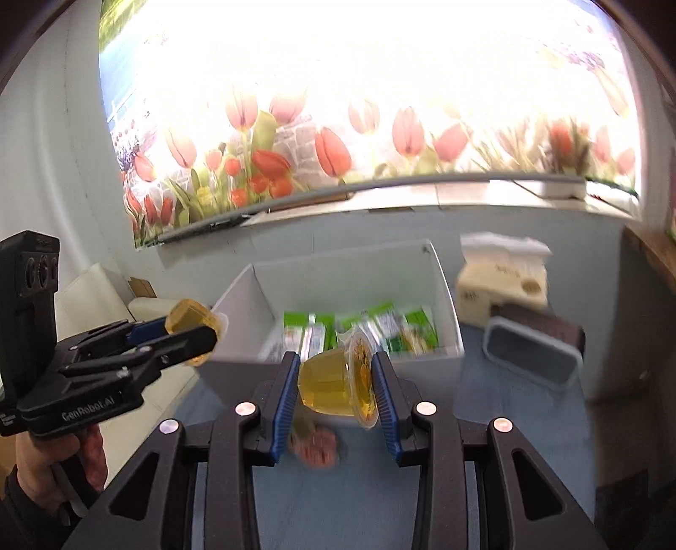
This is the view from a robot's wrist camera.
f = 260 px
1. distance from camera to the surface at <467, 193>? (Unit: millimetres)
470 mm
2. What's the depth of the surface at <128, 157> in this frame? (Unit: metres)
0.540 m
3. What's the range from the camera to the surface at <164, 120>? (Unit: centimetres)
43.4 cm
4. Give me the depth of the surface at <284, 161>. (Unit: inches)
18.4 in
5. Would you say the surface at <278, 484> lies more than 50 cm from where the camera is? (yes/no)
No
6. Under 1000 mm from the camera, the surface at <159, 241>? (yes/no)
Yes
